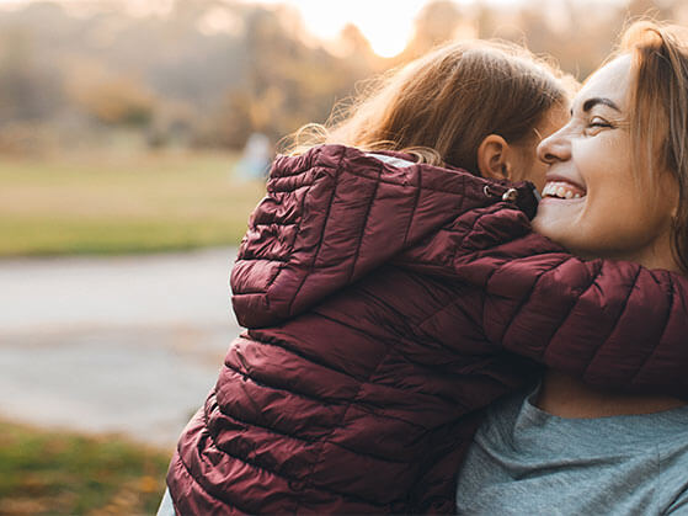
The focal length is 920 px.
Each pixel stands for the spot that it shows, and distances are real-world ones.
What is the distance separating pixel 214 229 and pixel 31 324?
6500 mm

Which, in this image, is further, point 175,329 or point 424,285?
point 175,329

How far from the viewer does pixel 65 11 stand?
1933cm

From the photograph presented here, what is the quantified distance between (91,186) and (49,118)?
1.66 meters

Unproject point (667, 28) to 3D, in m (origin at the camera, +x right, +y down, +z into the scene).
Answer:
(0.51, -0.36, 1.45)

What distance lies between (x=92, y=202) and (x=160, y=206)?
125 cm

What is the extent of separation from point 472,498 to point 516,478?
76mm

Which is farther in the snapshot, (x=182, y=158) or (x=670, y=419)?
(x=182, y=158)

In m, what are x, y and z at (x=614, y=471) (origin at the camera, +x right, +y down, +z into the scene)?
(0.38, 0.30, 1.31)

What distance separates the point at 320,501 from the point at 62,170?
17986mm

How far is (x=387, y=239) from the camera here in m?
1.39

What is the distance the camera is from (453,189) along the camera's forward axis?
4.67 ft

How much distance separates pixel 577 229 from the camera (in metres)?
1.41

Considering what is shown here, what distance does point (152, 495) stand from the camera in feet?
13.9

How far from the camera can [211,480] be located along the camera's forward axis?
1431mm

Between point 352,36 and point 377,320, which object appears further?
point 352,36

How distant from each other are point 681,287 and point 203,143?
65.3 feet

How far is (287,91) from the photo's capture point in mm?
18900

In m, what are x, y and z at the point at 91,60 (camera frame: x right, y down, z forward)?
(-5.28, -4.12, 19.04)

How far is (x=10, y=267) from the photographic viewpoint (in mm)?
11223

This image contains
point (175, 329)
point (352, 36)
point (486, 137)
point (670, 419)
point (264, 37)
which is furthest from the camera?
point (264, 37)

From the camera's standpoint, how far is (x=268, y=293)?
4.71 ft

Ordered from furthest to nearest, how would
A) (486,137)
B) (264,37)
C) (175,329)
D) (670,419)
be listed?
1. (264,37)
2. (175,329)
3. (486,137)
4. (670,419)
